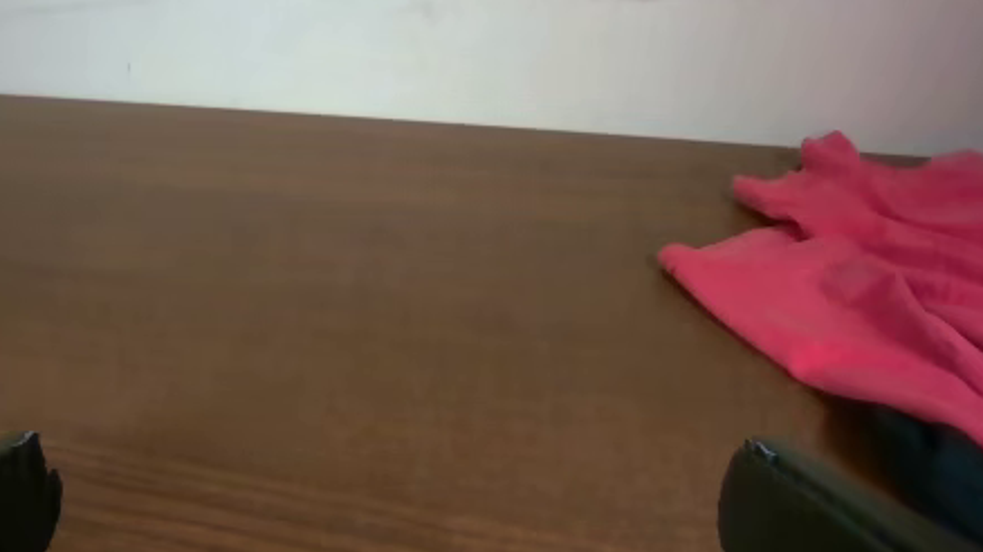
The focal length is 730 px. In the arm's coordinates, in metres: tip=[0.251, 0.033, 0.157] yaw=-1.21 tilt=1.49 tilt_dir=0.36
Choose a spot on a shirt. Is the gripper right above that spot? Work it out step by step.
Shirt: at (932, 290)
Where the gripper would land: below the image
Gap right in the image ≈ 0.277 m
Gap up in the image ≈ 0.234 m
Image right, in the arm's axes = (cos(yaw), sin(yaw)) = (cos(-1.21), sin(-1.21)) = (0.353, -0.936)
Image up, in the arm's axes = (-sin(yaw), cos(yaw)) = (0.936, 0.353)
Move = gap right × image right + gap up × image up = 0.277 × (0.353, -0.936) + 0.234 × (0.936, 0.353) = (0.317, -0.177) m
Goal = tip + move = (0.251, 0.033) + (0.317, -0.177) = (0.568, -0.144) m
Length of the move = √(0.317² + (-0.177)²) = 0.363 m
Lined up (within 0.02 m)? 0.363 ≥ 0.02, so no
